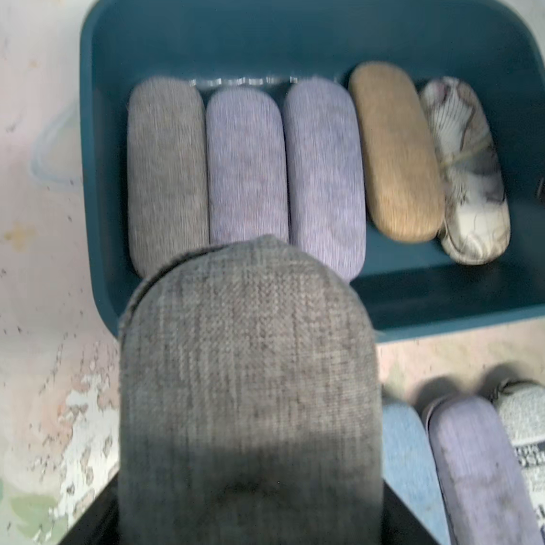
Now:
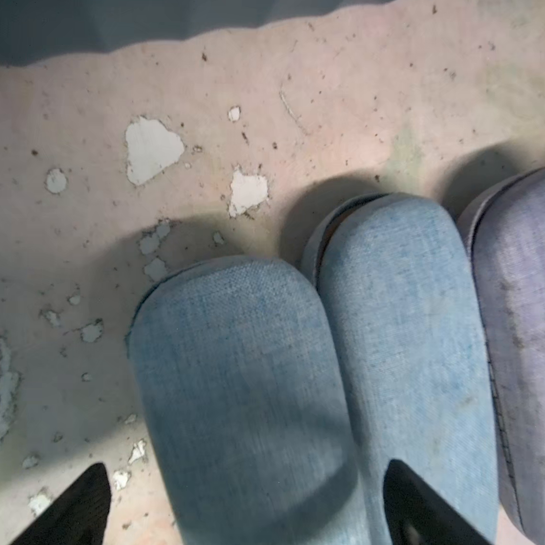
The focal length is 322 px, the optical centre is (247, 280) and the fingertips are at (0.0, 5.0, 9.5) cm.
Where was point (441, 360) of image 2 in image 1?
[412, 482]
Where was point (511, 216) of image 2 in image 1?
[443, 416]
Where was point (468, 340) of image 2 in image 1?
[426, 475]
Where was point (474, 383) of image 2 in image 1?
[431, 499]
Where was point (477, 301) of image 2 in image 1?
[432, 456]
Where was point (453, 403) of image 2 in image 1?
[420, 507]
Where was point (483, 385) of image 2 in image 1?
[437, 502]
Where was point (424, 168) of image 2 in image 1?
[406, 383]
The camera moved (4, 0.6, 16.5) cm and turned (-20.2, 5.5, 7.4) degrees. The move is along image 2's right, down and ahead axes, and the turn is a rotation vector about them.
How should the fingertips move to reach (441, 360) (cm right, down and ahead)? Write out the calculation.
Same point in image 1: (412, 482)
Lens distortion: small
Without the rotation = (412, 482) rotated by (20.2, -5.5, -7.4) degrees = (371, 327)
Disparity in x = 371 − 441 = -70 px
Pixels from centre = 371 − 247 = 124 px
Depth = (focal length × move right − pixels from centre × move ahead) / disparity = (322 × 4 − 124 × 16.5) / (-70) = (1288 − 2046) / (-70) = -758 / (-70) = 10.8 cm
Right of the camera ≈ 6.5 cm
Down from the camera ≈ 2.5 cm
From the fingertips = (right, down, depth) − fingertips = (6.5, 2.5, 10.8) − (0.0, 5.0, 9.5) = (6.5, -2.5, 1.3) cm
Between the fingers? no
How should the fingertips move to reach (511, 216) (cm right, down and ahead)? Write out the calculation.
Same point in image 1: (443, 416)
Lens distortion: small
Without the rotation = (443, 416) rotated by (20.2, -5.5, -7.4) degrees = (399, 271)
Disparity in x = 399 − 511 = -112 px
Pixels from centre = 399 − 247 = 152 px
Depth = (focal length × move right − pixels from centre × move ahead) / disparity = (322 × 4 − 152 × 16.5) / (-112) = (1288 − 2508) / (-112) = -1220 / (-112) = 10.9 cm
Right of the camera = (x − centre x) × depth / focal length = (511 − 247) × 10.9 / 322 = 8.9 cm
Down from the camera = (y − centre y) × depth / focal length = (216 − 280) × 10.9 / 322 = -2.2 cm
From the fingertips = (right, down, depth) − fingertips = (8.9, -2.2, 10.9) − (0.0, 5.0, 9.5) = (8.9, -7.2, 1.4) cm
Between the fingers? no
